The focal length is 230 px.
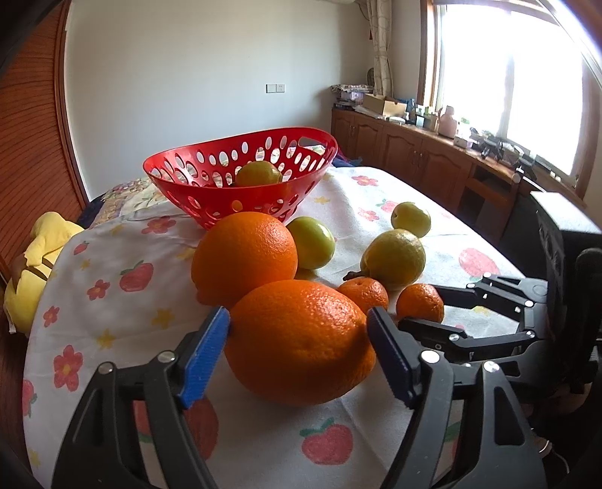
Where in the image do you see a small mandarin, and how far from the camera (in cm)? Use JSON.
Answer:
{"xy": [364, 293], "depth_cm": 16.4}

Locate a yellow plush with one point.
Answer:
(38, 260)

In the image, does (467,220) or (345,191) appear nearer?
(345,191)

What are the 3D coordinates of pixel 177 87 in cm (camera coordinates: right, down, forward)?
(-99.0, -131.1, 133.2)

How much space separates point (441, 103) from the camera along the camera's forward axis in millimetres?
1374

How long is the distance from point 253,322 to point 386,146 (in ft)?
5.796

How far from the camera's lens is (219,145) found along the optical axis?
340mm

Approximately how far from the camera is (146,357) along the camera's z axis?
14.7 centimetres

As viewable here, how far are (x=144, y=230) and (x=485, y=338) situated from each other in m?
0.400

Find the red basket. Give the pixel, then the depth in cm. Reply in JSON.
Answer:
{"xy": [211, 211], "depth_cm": 20.5}

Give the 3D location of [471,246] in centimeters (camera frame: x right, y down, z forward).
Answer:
(25.6, -0.4, 27.4)

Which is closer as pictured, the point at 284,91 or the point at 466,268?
the point at 466,268

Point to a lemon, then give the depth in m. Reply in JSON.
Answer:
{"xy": [395, 260], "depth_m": 0.185}

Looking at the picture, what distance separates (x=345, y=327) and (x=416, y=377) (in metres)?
0.045

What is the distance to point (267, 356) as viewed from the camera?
0.097 meters

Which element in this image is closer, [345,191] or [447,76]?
[345,191]

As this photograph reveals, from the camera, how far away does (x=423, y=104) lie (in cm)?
141.0

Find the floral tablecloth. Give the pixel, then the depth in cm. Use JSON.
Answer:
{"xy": [113, 301], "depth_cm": 18.6}

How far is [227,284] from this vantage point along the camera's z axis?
151 mm

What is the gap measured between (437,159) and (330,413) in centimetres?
146.3

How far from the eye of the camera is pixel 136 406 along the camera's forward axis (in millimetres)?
112

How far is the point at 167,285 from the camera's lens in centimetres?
21.0
